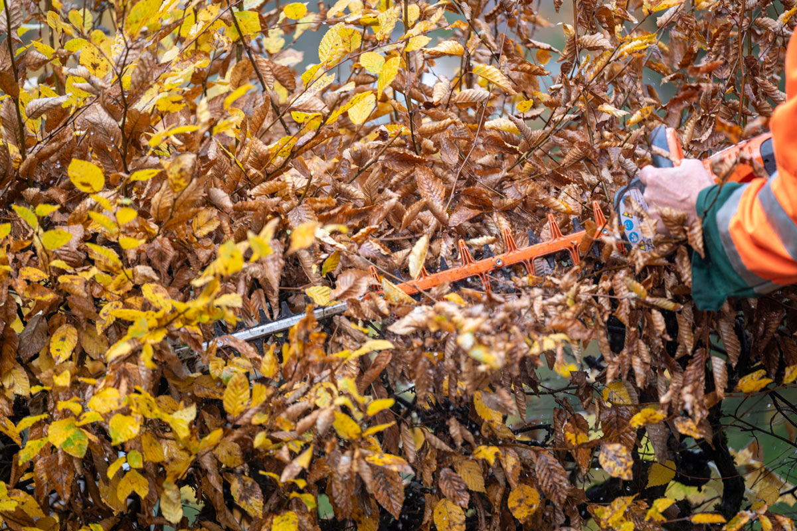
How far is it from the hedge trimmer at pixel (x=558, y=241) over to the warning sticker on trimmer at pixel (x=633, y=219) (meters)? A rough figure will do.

0.11 m

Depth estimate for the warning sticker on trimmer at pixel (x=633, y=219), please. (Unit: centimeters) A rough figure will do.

116 cm

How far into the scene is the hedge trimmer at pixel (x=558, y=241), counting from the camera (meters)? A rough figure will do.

1.21 m

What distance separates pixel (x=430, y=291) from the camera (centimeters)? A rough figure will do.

119 cm

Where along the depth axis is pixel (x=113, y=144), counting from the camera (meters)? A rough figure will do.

1.18 m

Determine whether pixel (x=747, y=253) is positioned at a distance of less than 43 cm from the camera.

no

